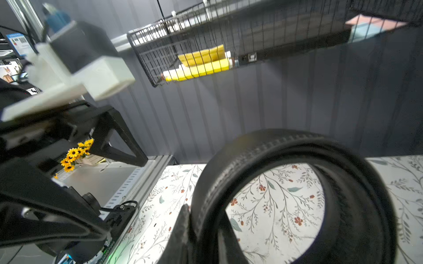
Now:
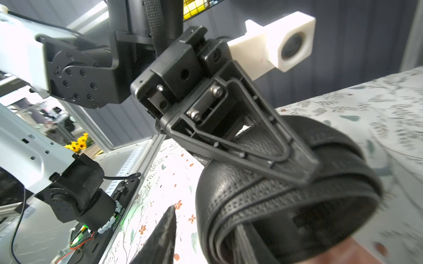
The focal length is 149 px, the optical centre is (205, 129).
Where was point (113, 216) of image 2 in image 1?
[101, 251]
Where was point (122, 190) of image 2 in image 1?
[115, 218]
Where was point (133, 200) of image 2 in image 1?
[124, 233]
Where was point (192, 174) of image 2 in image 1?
hidden
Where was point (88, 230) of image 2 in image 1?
[74, 261]
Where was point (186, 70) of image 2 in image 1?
moved
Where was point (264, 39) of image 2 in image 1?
moved
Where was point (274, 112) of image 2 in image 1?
moved
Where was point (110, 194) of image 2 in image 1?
[103, 218]
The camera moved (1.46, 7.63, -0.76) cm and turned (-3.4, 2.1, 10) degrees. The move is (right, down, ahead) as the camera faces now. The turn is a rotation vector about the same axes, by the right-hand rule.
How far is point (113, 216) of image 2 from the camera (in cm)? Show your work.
Same point in image 1: (101, 251)
Lens distortion: small, but non-square pixels can throw off triangulation
Depth ~ 31.9 cm
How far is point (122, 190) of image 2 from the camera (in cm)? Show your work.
Same point in image 1: (115, 218)
Lens distortion: small, but non-square pixels can throw off triangulation
Depth ~ 37.9 cm
